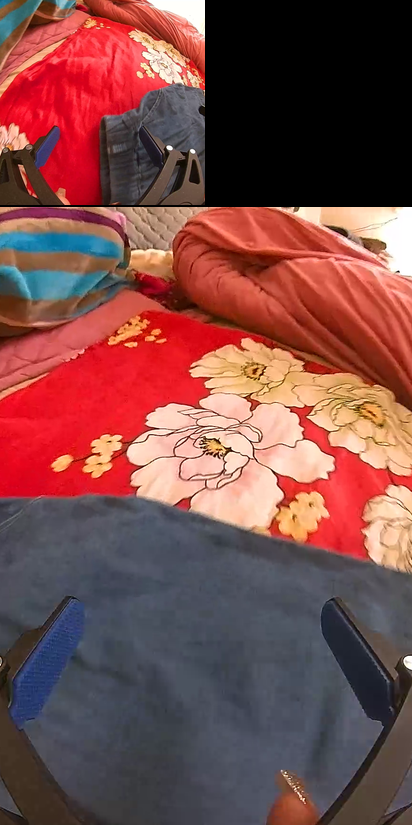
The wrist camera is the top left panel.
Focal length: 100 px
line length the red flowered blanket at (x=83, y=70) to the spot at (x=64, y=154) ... 0.135 metres
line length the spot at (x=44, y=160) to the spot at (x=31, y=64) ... 0.230 metres
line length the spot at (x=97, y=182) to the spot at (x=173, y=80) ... 0.282 metres
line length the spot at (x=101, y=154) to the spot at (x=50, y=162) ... 0.064 metres
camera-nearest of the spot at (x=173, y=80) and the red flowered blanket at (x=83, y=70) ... The red flowered blanket at (x=83, y=70)
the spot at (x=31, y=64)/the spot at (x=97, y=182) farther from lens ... The spot at (x=31, y=64)
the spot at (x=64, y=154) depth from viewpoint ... 0.098 metres
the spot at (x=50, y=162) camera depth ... 0.088 metres
